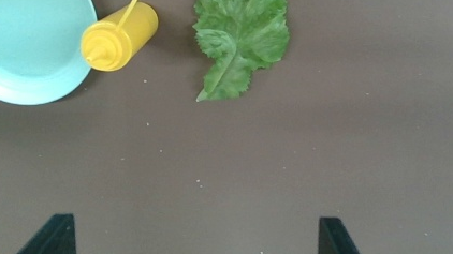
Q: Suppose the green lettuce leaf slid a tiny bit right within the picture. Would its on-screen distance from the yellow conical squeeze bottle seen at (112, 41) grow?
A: Yes
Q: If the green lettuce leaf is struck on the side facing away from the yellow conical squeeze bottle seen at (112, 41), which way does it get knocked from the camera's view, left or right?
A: Left
